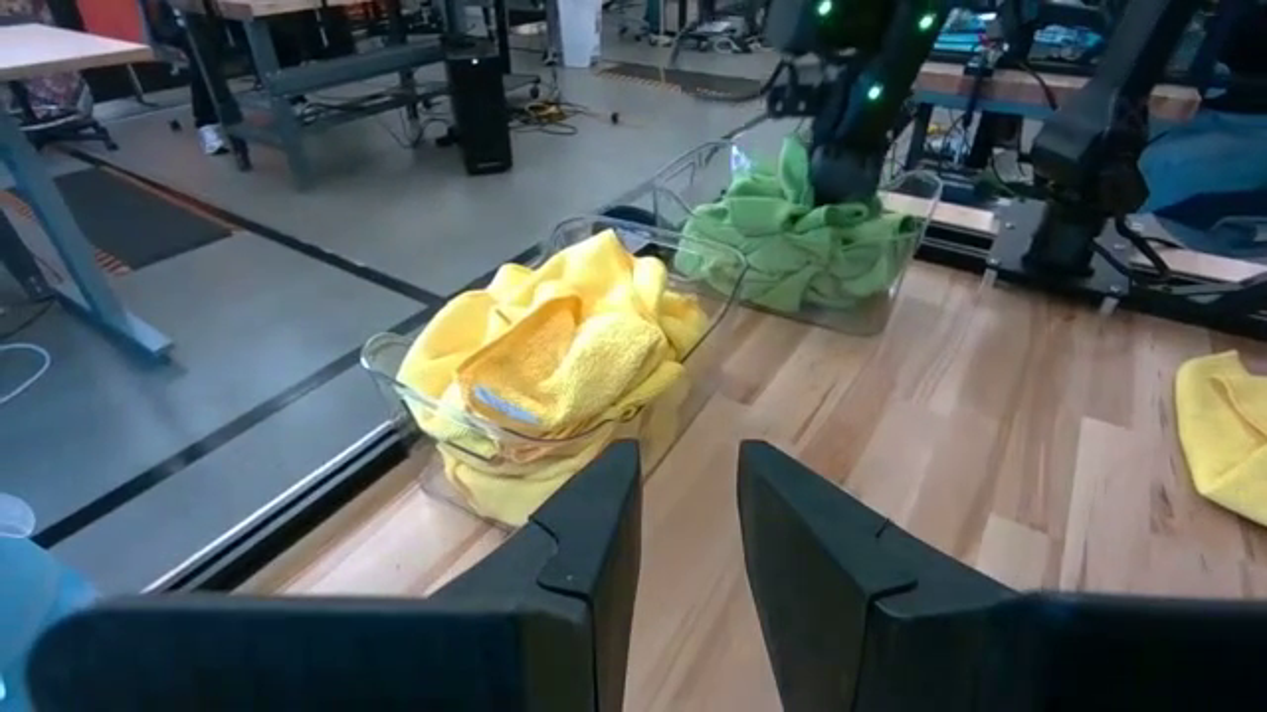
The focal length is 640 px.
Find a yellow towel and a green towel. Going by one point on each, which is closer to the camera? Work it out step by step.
Yellow towel: at (1220, 394), depth ~ 49.9 cm
Green towel: at (828, 254), depth ~ 57.9 cm
Compare the depths: 49.9 < 57.9
Answer: yellow towel
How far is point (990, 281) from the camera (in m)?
0.67
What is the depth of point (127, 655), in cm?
3.5
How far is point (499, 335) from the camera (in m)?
0.36
